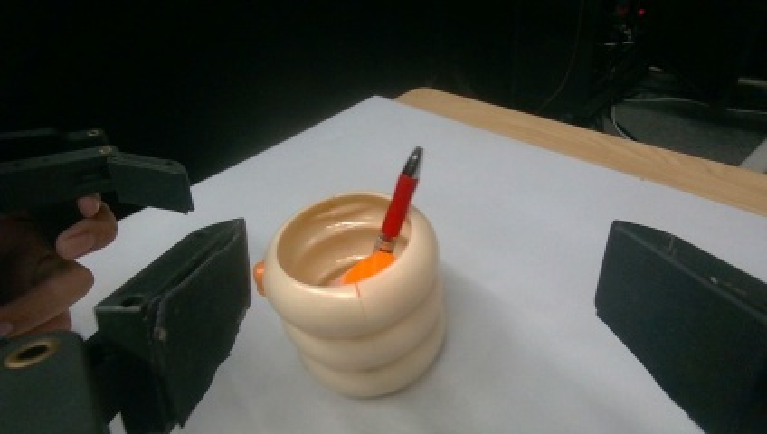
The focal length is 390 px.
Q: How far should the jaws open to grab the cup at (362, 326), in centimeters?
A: Approx. 9.8 cm.
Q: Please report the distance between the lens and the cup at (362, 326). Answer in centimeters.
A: Approx. 19.6 cm.
